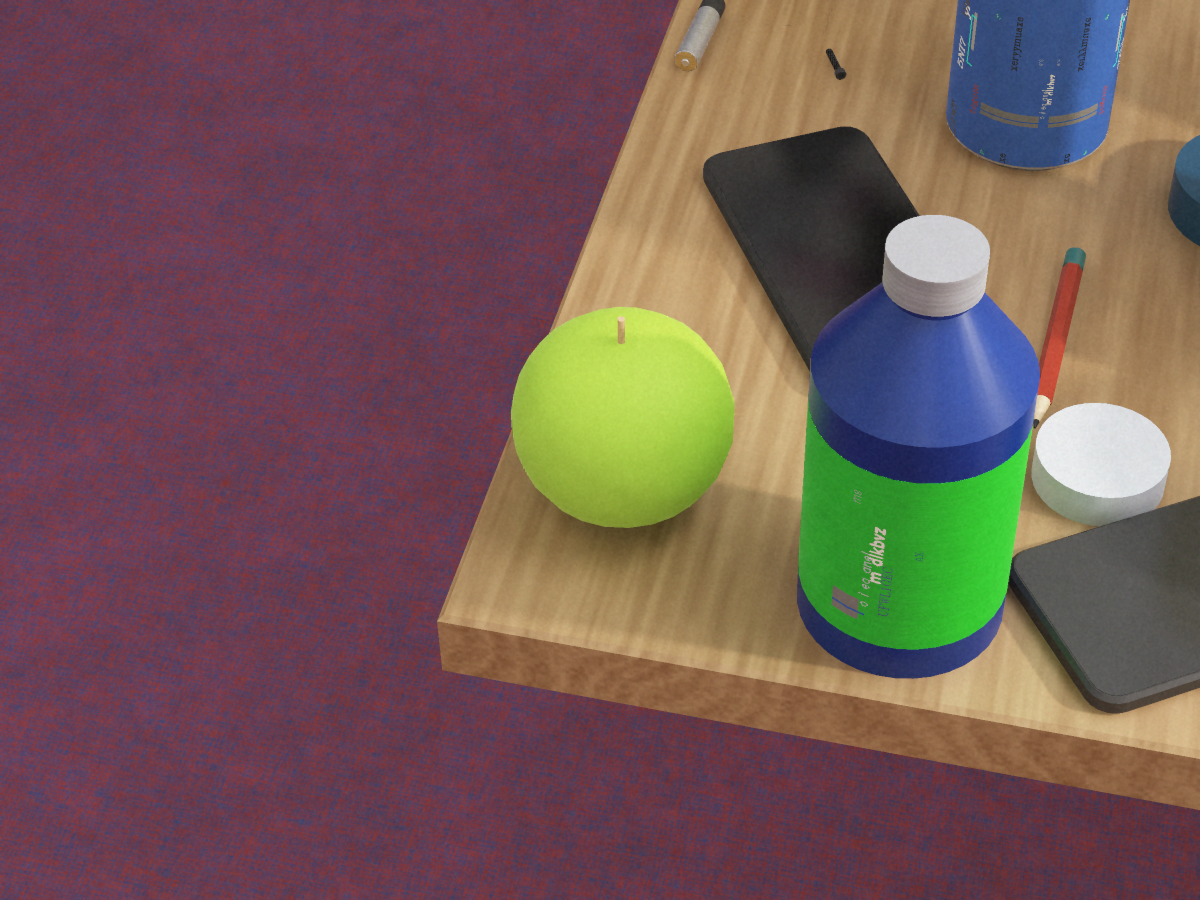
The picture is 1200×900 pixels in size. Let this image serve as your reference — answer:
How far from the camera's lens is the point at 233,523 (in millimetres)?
1737

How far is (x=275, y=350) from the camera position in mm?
1869

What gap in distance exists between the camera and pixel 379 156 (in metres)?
2.041

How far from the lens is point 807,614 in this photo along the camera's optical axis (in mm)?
769

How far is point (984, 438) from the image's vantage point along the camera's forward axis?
2.244 ft

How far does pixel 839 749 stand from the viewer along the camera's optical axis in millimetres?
1579

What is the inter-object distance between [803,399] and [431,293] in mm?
1089

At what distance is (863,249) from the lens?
89.6cm

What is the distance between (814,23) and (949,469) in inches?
14.84

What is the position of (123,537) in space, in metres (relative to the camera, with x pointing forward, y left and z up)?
(1.729, 0.353, -0.065)

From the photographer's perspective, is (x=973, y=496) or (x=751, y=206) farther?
(x=751, y=206)

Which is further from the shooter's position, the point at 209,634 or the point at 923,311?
the point at 209,634

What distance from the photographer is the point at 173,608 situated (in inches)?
66.13

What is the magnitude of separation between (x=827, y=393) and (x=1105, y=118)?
29.7 cm

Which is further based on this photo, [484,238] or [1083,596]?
[484,238]

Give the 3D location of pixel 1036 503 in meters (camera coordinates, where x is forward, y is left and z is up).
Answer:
(0.812, -0.152, -0.019)

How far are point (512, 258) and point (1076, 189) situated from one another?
1.046 m
